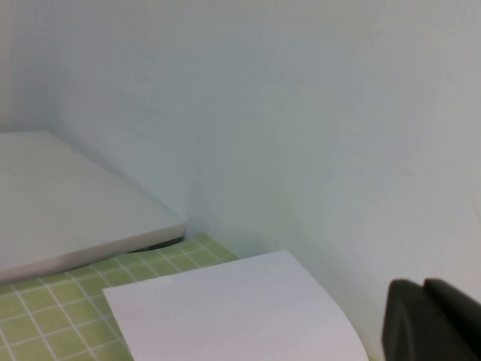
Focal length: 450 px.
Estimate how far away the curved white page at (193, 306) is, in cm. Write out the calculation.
Real size ~ 29.8 cm
Endpoints: (110, 306), (337, 306)
Size in pixels = 337 - 110 = 227 px
Depth = focal length * real size / size in pixels = 450 * 29.8 / 227 = 59.1 cm
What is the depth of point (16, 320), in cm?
57.9
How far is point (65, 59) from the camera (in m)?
1.02
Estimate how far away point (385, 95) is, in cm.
52.3
